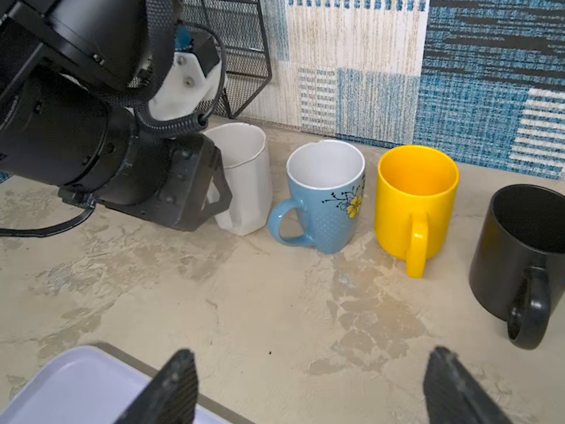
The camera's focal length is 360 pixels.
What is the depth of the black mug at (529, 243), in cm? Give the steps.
True span ≈ 12.2 cm
Edge pixels: (493, 313), (557, 192)
Apparent span = √((557 - 493)² + (313 - 192)²) = 137 px
Depth = focal length · true span / apparent span = 360 · 12.2 / 137 = 32.1 cm
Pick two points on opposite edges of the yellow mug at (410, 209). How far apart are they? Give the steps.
True span ≈ 7.4 cm
Edge pixels: (376, 202), (449, 218)
Apparent span = √((449 - 376)² + (218 - 202)²) = 75 px
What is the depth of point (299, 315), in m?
0.368
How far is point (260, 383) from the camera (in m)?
0.320
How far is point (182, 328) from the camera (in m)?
0.364
